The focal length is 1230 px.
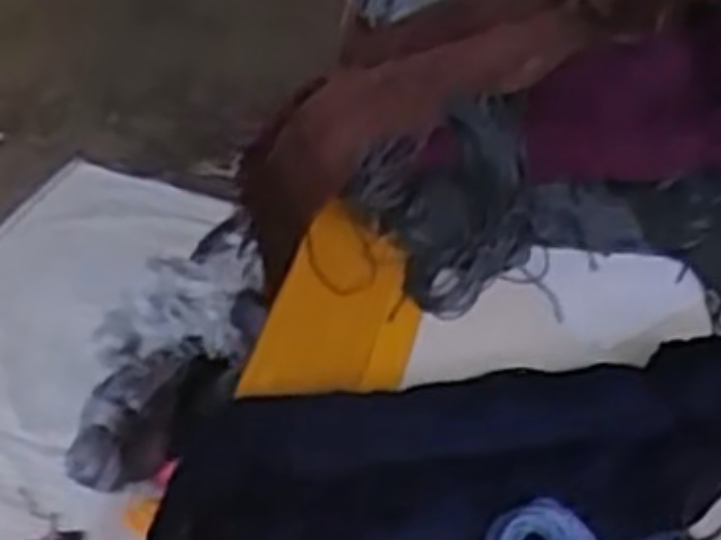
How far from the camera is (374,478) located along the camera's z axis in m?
0.45

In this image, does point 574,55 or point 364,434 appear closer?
point 364,434

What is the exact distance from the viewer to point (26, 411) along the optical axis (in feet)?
4.51

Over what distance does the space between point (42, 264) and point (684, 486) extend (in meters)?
1.24

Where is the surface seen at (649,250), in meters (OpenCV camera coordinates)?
(0.128, -0.009, 0.536)

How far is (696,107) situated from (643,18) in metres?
0.07

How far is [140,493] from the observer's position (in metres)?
1.23

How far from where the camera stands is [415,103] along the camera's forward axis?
1.856 ft

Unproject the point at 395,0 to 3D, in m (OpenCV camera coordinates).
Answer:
(0.020, -0.151, 0.683)

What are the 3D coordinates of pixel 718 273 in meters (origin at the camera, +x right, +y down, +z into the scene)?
(0.156, 0.002, 0.527)

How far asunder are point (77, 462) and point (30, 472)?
4.81 inches

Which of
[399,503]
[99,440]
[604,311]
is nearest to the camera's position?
[399,503]

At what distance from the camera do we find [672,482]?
43.4cm

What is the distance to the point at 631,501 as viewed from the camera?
1.413 feet

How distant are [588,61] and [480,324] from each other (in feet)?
0.46

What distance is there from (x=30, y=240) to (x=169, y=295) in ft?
1.17

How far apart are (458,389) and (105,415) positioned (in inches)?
32.91

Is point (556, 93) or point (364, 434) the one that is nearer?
point (364, 434)

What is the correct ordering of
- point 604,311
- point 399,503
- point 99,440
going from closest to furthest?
point 399,503, point 604,311, point 99,440

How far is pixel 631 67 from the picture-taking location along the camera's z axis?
54.8 centimetres

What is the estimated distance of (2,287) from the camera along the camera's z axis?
5.019 ft

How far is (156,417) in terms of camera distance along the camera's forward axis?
124.4 cm

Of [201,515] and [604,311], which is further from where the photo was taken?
[604,311]
